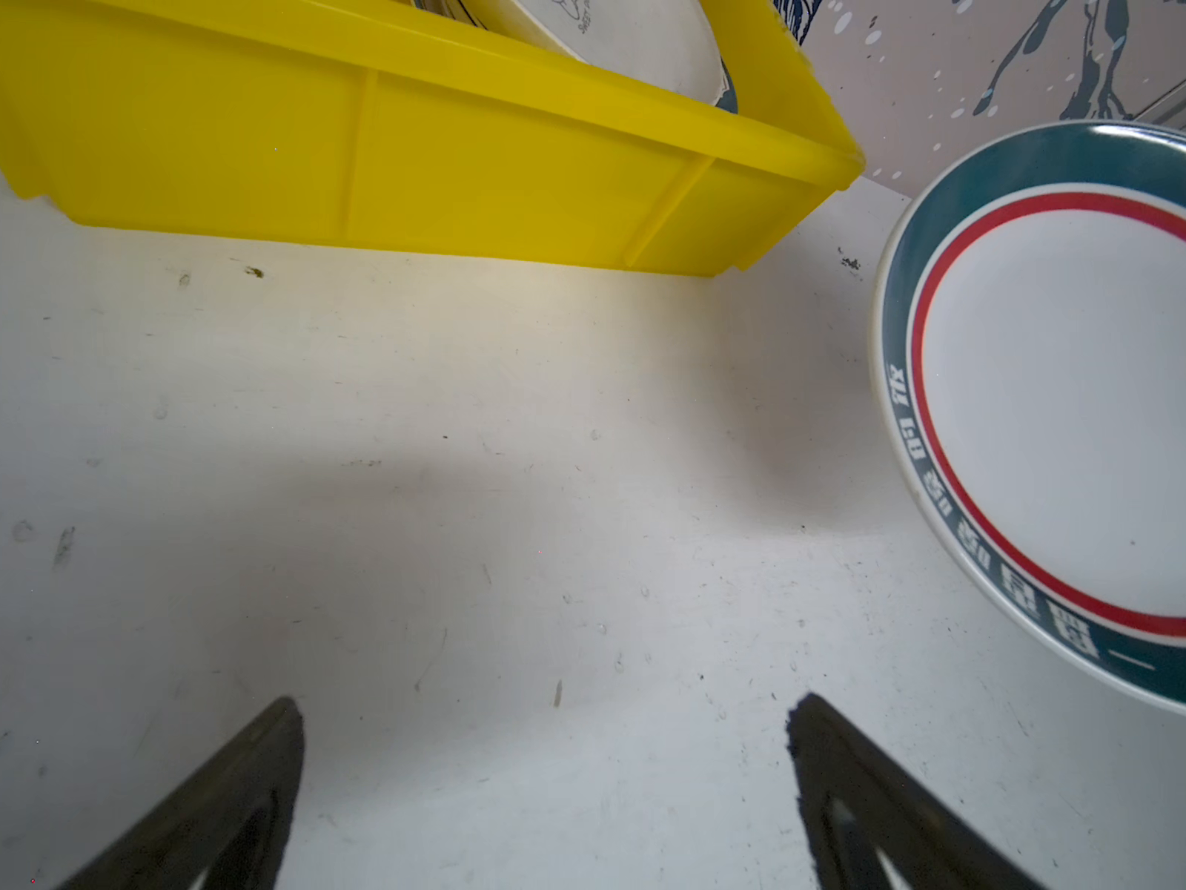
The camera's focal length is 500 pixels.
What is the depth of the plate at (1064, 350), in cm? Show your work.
True size ≈ 18.3 cm
Edge pixels: (1064, 124), (1064, 656)
Size in pixels = 656 - 124 = 532 px
Distance = focal length × true size / size in pixels = 500 × 18.3 / 532 = 17.2 cm
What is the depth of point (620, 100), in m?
0.184
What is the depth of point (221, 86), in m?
0.147
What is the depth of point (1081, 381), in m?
0.181
